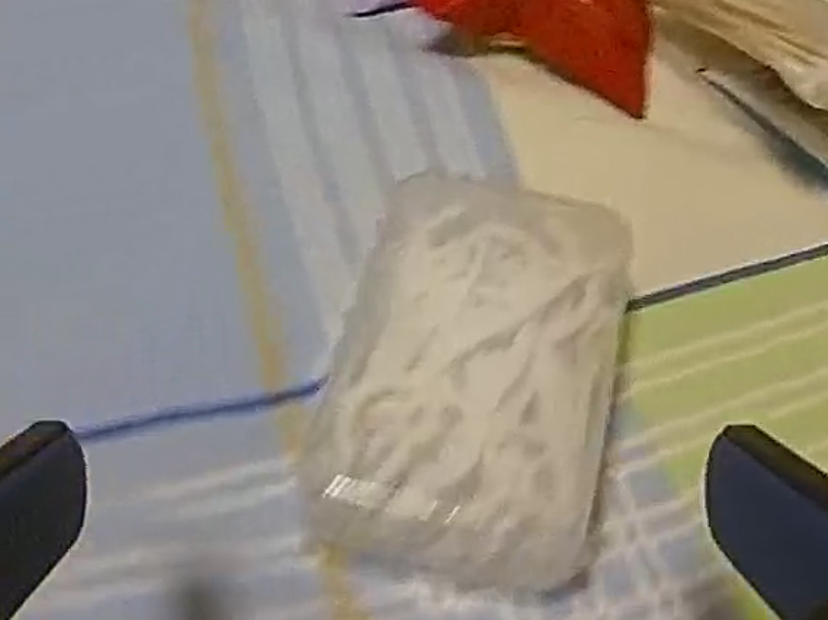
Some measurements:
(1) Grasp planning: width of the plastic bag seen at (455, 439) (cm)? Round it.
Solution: 6 centimeters
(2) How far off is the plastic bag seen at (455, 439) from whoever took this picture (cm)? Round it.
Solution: 21 centimeters
